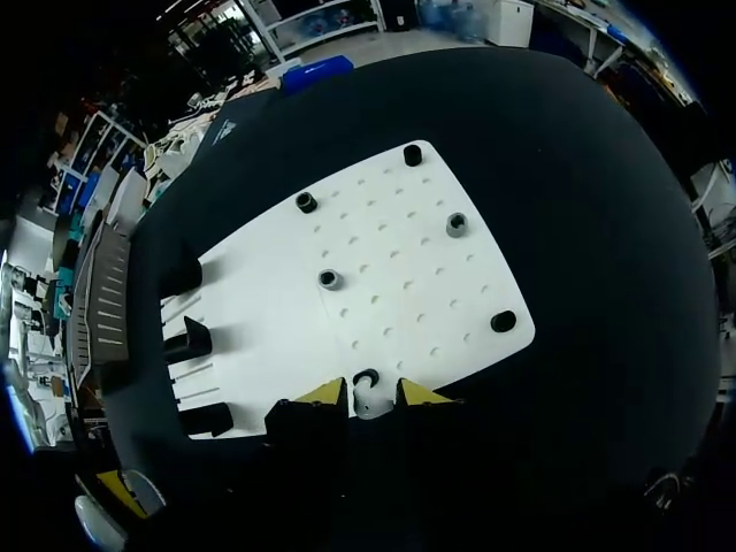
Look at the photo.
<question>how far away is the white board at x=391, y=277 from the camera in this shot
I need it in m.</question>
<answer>0.139 m.</answer>
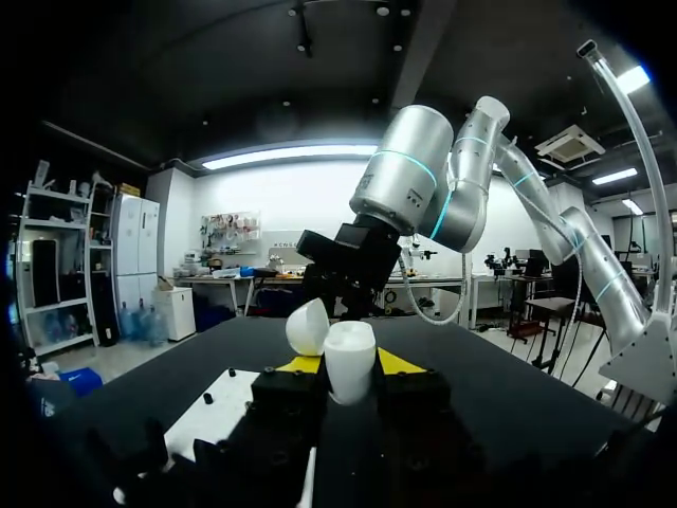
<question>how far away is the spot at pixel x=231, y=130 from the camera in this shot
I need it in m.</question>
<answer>2.696 m.</answer>
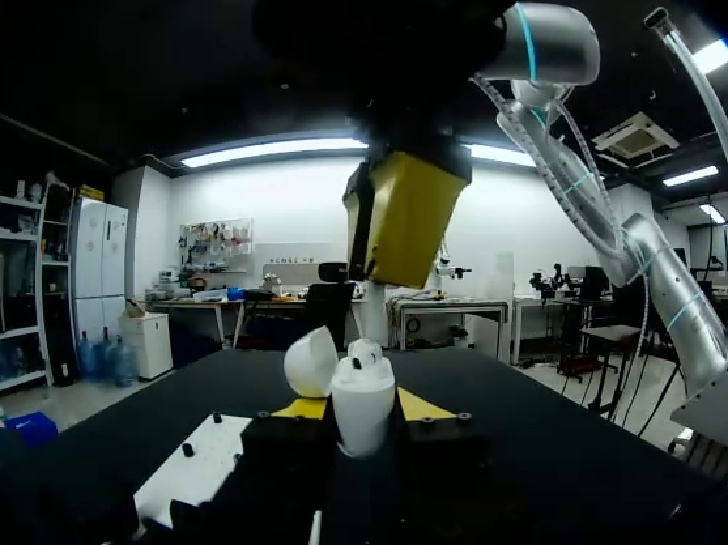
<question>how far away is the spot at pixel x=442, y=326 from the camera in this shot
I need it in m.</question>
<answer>3.040 m.</answer>
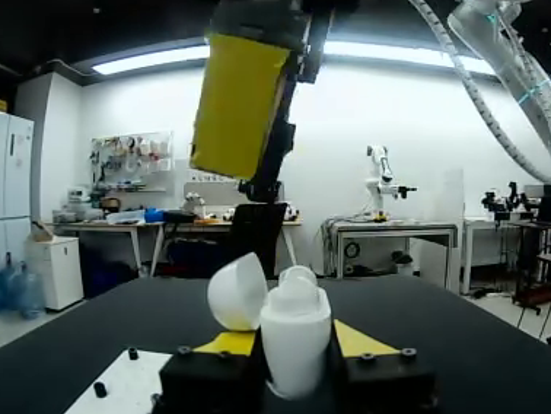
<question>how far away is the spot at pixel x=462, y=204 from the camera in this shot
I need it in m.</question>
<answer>2.474 m.</answer>
